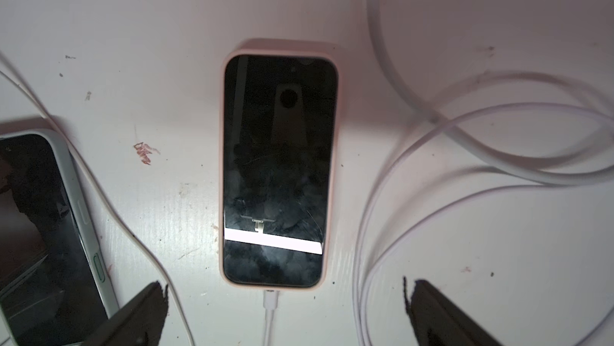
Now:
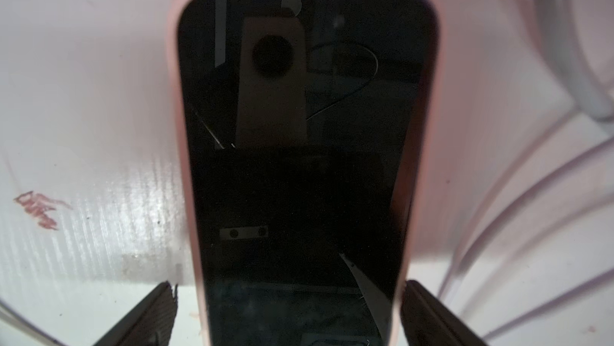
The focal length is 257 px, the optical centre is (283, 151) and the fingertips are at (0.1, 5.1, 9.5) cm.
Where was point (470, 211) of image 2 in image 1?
[373, 175]
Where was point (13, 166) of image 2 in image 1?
[137, 128]
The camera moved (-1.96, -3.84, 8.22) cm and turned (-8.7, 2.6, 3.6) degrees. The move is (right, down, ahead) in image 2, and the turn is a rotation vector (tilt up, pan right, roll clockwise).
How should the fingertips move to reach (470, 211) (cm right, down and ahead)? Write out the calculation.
Match in image 1: (373, 175)
Lens distortion: small
Corrected for the turn = (373, 175) rotated by (8.7, -2.6, -3.6) degrees = (360, 131)
Shift in x = 360 - 470 = -110 px
Pixels from centre = 360 - 283 = 77 px
Depth = (focal length × move right - pixels from centre × move ahead) / shift = (257 × (-1.96) - 77 × 8.22) / (-110) = (-503.72 - 632.94) / (-110) = -1136.66 / (-110) = 10.3 cm
Right of the camera = (x - centre x) × depth / focal length = (470 - 283) × 10.3 / 257 = 7.5 cm
Down from the camera = (y - centre y) × depth / focal length = (211 - 151) × 10.3 / 257 = 2.4 cm
Offset = (right, down, depth) - fingertips = (7.5, 2.4, 10.3) - (0.1, 5.1, 9.5) = (7.4, -2.7, 0.8) cm
Would the fingertips close on that exact spot? no
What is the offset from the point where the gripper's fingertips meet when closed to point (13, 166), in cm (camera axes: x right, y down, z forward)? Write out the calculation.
Match in image 1: (137, 128)
Lens distortion: small
Corrected for the turn = (137, 128) rotated by (8.7, -2.6, -3.6) degrees = (115, 97)
Shift in x = 115 - 13 = 102 px
Pixels from centre = 115 - 283 = -168 px
Depth = (focal length × move right - pixels from centre × move ahead) / shift = (257 × (-1.96) - (-168) × 8.22) / 102 = (-503.72 - (-1380.96)) / 102 = 877.24 / 102 = 8.6 cm
Right of the camera = (x - centre x) × depth / focal length = (13 - 283) × 8.6 / 257 = -9.0 cm
Down from the camera = (y - centre y) × depth / focal length = (166 - 151) × 8.6 / 257 = 0.5 cm
Offset = (right, down, depth) - fingertips = (-9.0, 0.5, 8.6) - (0.1, 5.1, 9.5) = (-9.1, -4.6, -0.9) cm
Would the fingertips close on that exact spot? no
